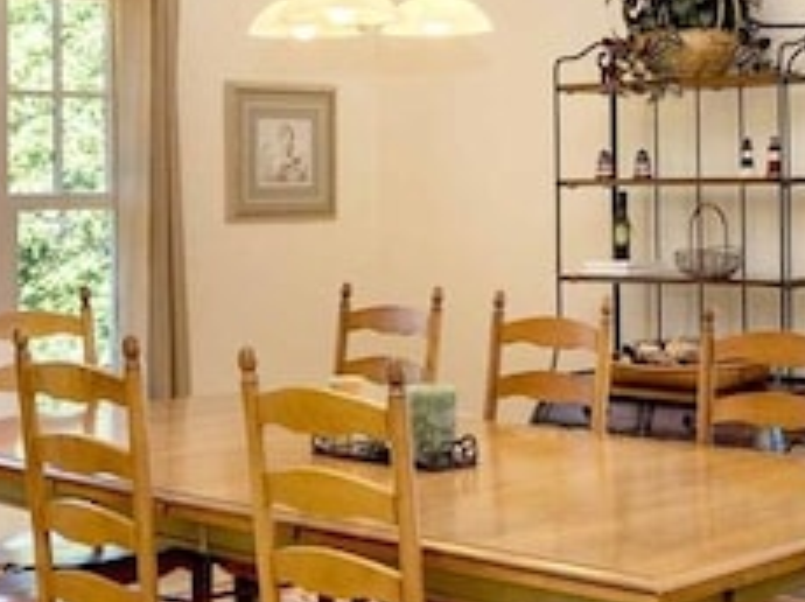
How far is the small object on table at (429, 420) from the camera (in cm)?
331.8
